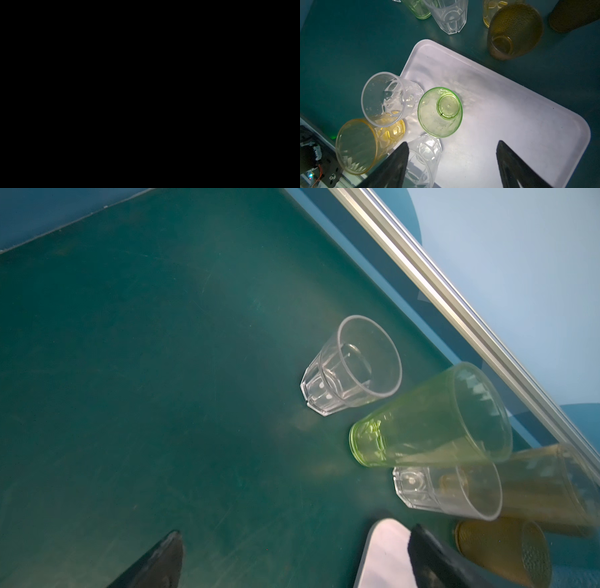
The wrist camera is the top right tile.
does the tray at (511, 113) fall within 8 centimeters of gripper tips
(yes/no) No.
